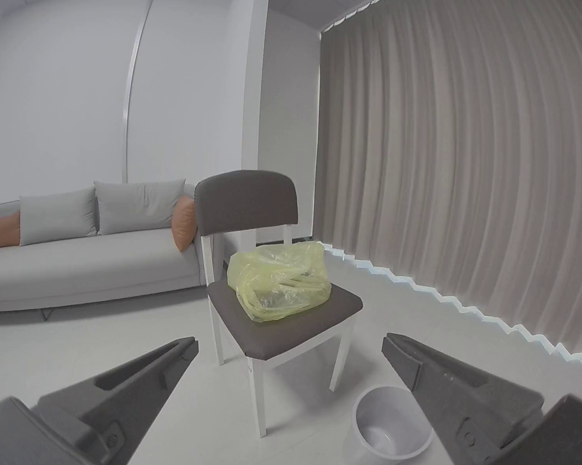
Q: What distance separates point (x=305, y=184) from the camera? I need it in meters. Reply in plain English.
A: It's roughly 2.41 m from the lens.
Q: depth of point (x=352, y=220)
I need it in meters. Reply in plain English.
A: Depth: 2.04 m.
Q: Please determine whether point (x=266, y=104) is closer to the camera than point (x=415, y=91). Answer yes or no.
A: No
